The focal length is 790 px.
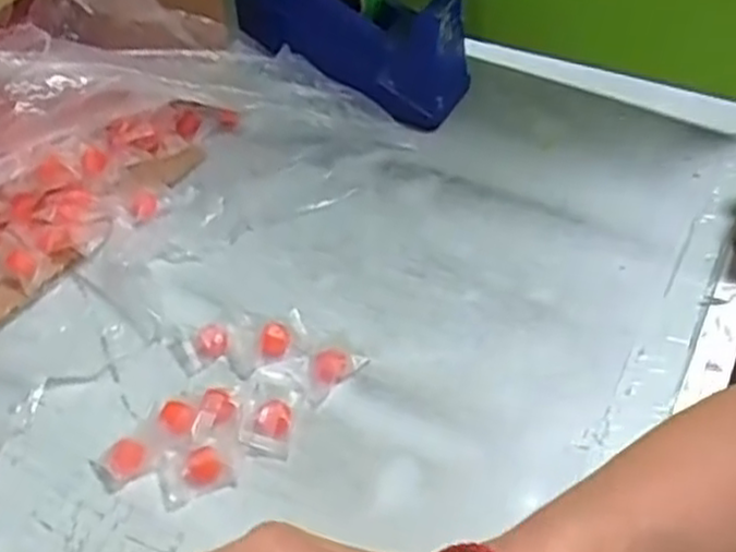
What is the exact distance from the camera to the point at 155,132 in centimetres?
66.7

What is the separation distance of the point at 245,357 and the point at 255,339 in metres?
0.014

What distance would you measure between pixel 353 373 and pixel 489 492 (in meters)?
0.116

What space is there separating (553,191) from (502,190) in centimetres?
4.1

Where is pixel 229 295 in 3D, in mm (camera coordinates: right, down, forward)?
(-103, 14, 581)

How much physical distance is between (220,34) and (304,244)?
0.627ft

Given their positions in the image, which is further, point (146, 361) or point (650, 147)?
point (650, 147)

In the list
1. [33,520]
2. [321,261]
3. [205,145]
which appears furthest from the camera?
[205,145]

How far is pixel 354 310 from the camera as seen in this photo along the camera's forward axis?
574 mm

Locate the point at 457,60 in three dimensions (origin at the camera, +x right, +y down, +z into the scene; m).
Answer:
(0.078, -0.189, 0.704)

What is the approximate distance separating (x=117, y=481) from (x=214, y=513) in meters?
0.065

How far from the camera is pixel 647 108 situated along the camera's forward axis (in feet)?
2.395

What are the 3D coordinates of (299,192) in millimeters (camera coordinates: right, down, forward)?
(-57, -69, 657)

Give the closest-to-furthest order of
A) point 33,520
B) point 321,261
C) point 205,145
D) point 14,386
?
1. point 33,520
2. point 14,386
3. point 321,261
4. point 205,145

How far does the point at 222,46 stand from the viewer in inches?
26.11

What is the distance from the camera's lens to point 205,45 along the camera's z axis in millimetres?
660

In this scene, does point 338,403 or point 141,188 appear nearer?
point 338,403

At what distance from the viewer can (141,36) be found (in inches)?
25.64

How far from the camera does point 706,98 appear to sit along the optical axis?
0.696m

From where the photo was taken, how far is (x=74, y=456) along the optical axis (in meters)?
0.496

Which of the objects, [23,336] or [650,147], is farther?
[650,147]

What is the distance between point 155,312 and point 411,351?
185mm

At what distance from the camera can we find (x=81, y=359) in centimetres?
55.0
